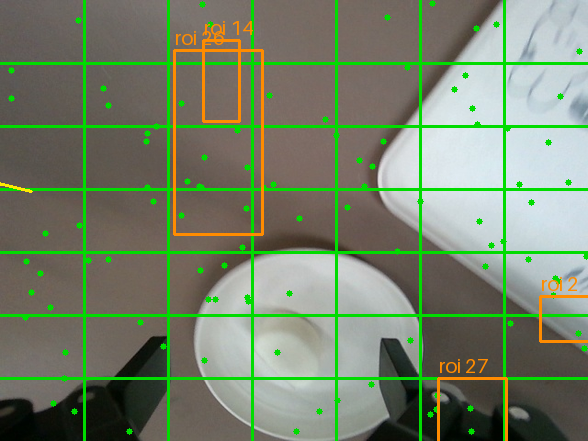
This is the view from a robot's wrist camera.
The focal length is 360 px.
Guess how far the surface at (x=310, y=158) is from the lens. Around 0.281 m
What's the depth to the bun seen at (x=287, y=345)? Around 0.332 m
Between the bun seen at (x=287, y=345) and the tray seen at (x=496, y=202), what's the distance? Around 0.218 m
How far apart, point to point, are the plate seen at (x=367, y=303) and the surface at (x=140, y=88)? Around 0.256 m
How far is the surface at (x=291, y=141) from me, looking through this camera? Around 0.278 m
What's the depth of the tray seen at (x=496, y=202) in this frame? Around 0.279 m
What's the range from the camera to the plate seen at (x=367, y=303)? Around 0.312 m
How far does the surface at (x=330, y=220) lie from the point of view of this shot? Around 0.296 m
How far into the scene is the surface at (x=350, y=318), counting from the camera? Around 0.318 m
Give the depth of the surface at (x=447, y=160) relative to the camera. Around 0.270 m
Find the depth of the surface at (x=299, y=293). Around 0.314 m
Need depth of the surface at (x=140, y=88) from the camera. Around 0.272 m
